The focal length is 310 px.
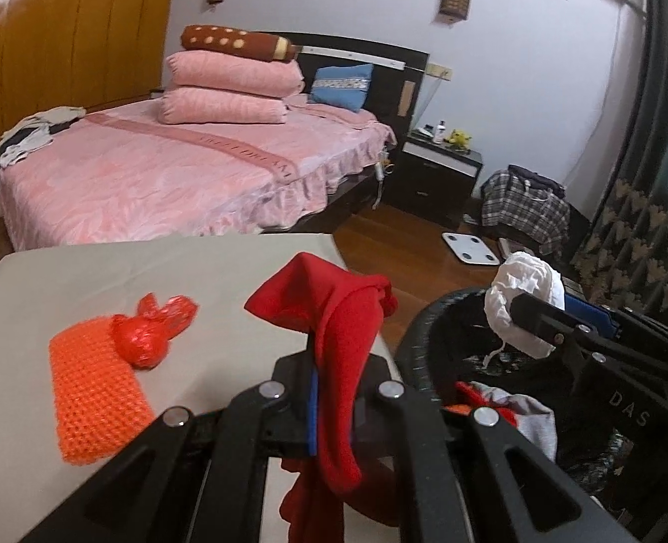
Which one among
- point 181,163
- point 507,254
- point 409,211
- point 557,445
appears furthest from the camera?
point 409,211

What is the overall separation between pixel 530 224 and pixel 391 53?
1478mm

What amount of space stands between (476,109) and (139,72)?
330.6 cm

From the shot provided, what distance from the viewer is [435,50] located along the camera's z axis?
1.611 metres

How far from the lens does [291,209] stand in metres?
0.992

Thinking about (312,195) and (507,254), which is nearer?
(312,195)

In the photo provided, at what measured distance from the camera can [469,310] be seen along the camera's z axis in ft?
1.409

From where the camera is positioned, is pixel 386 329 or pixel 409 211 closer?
pixel 386 329

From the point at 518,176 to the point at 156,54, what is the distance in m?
3.687

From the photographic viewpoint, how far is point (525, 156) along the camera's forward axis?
1704 mm

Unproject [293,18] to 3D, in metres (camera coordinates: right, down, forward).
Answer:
(-0.317, -2.007, 1.831)

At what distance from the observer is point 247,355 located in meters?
0.299

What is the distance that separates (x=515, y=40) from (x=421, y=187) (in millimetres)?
1292

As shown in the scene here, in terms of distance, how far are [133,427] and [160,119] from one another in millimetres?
1427

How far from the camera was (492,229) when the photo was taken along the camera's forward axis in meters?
1.816

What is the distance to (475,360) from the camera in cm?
47.5

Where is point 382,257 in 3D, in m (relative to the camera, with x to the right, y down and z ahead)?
(0.229, -0.064, 1.448)

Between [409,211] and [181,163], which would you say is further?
[409,211]

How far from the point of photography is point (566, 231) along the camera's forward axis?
1.591m

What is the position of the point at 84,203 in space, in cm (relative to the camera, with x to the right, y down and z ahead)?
(-57.5, -15.0, 52.4)

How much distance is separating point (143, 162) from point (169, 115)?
1.735 feet

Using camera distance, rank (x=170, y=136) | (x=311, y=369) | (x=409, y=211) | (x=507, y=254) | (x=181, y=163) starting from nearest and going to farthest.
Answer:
(x=311, y=369), (x=181, y=163), (x=170, y=136), (x=507, y=254), (x=409, y=211)

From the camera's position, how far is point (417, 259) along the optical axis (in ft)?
4.917
